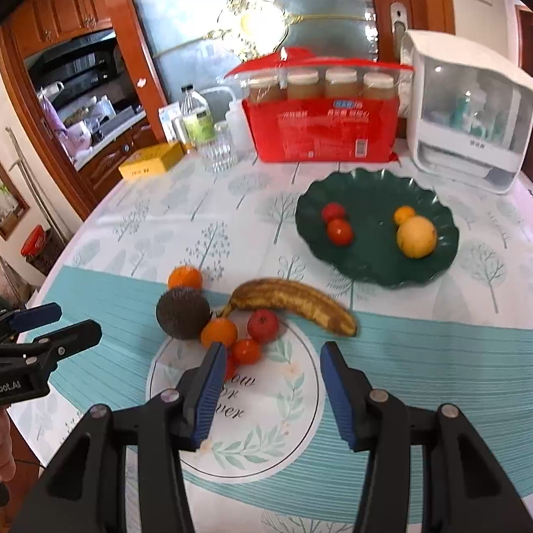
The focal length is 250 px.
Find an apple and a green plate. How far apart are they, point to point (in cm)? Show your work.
Apple: pixel (263, 324), depth ~ 25.4 cm
Green plate: pixel (375, 262), depth ~ 29.8 cm
Gap in the image plane ~ 15.5 cm
Depth gap = 29.8 - 25.4 = 4.4 cm
Straight-line distance = sqrt(gap in the image plane**2 + depth gap**2) = sqrt(15.5**2 + 4.4**2) = 16.1 cm
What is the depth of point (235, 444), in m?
0.210
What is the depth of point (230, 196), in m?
0.440
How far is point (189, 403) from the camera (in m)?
0.070
